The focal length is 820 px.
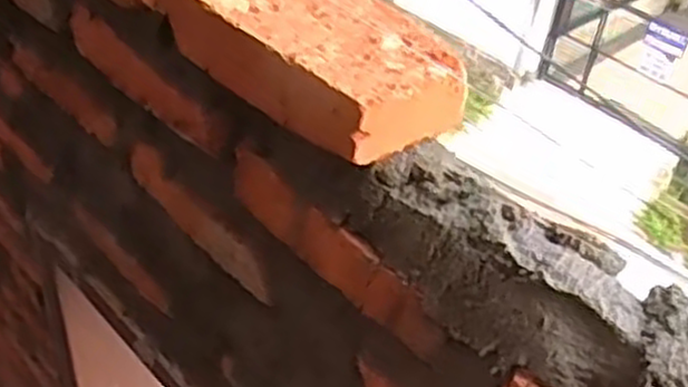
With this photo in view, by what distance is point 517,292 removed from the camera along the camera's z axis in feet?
1.39

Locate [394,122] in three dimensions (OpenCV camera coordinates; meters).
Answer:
(0.029, -0.040, 0.465)

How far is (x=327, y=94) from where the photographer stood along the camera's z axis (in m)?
0.46

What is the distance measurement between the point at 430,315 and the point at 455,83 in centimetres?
14.0

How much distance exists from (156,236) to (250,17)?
31.1cm

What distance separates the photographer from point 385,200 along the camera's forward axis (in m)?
0.47

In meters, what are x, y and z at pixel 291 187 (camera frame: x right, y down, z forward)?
(-0.033, -0.003, 0.522)

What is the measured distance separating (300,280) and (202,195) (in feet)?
0.37

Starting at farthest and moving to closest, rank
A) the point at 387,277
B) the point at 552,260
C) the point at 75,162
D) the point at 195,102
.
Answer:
the point at 75,162 → the point at 195,102 → the point at 387,277 → the point at 552,260

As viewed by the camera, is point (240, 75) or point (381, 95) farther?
point (240, 75)

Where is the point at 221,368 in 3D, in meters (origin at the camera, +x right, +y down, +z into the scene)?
(-0.112, 0.161, 0.749)

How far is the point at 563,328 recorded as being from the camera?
412 mm

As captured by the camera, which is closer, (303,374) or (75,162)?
(303,374)

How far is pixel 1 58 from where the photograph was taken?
87.8cm

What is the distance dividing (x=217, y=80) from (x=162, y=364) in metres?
0.41

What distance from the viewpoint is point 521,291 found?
42.2cm

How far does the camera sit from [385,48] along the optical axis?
1.629ft

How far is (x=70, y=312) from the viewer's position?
110.7 centimetres

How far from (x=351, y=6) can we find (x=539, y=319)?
0.788ft

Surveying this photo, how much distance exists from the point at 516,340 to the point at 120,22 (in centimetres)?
38.6

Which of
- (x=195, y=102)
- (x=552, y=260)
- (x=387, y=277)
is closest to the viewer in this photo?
(x=552, y=260)

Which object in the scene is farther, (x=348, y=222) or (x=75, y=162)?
(x=75, y=162)

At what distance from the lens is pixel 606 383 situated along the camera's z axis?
403mm
